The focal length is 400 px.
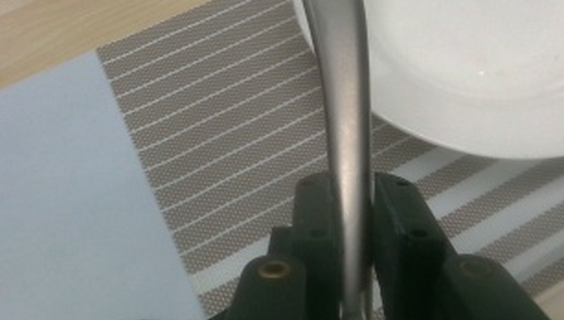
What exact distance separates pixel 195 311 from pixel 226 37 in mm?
157

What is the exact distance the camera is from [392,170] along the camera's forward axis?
0.675ft

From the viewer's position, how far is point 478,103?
19.3cm

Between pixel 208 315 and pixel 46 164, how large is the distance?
12.5cm

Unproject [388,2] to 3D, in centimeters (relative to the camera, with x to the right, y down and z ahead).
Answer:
(6.2, -9.1, 23.2)

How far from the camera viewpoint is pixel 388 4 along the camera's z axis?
232mm

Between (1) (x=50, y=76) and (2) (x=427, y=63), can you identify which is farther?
(1) (x=50, y=76)

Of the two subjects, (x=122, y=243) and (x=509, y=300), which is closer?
(x=509, y=300)

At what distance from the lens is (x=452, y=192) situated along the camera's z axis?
198mm

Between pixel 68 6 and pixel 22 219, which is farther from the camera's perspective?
pixel 68 6

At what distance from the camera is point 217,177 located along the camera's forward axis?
0.216 meters

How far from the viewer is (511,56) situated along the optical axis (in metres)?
0.215

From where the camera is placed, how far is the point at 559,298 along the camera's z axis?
0.172 meters

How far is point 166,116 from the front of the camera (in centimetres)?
23.3

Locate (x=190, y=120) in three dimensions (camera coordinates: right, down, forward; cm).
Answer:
(-5.1, -2.2, 23.1)

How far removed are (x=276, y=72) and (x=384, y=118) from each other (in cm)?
8.1

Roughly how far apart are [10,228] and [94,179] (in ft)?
0.163

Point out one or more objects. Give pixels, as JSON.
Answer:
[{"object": "metal utensil handle", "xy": [342, 127]}]
